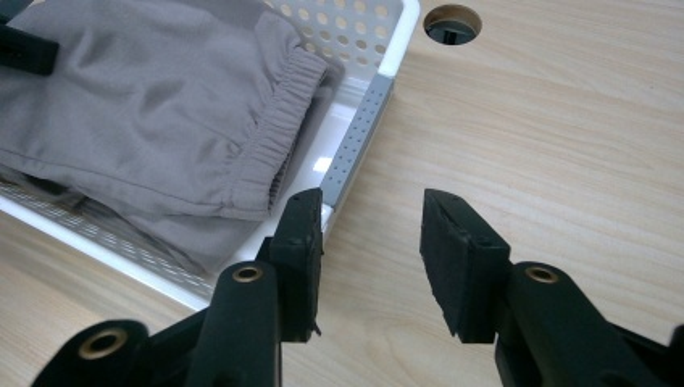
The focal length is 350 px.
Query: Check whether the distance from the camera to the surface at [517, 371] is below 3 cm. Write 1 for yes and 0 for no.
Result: 0
